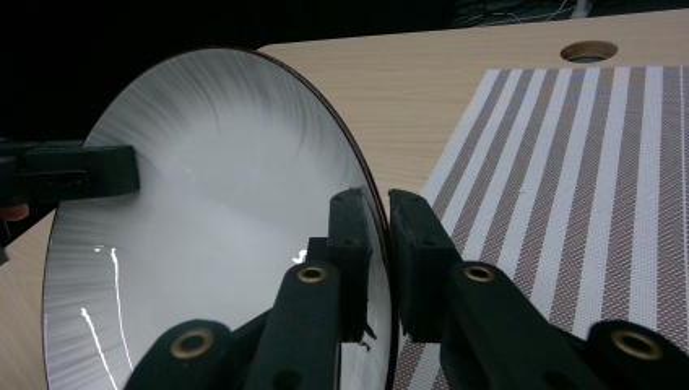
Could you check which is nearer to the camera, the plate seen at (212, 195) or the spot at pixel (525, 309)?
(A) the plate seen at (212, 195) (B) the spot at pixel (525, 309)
(B)
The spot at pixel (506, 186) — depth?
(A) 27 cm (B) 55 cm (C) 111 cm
(A)
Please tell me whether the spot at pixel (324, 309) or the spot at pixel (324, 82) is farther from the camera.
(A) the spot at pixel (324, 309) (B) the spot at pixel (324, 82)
(B)
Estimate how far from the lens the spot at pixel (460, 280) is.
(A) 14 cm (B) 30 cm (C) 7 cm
(C)
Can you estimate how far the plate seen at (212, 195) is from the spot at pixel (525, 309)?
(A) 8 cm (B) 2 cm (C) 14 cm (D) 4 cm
(C)
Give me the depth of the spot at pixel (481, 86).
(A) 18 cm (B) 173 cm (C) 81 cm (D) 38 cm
(D)
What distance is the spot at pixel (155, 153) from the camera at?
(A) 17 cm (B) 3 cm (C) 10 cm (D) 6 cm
(A)
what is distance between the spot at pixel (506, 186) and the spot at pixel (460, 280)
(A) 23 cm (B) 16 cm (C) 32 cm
(A)
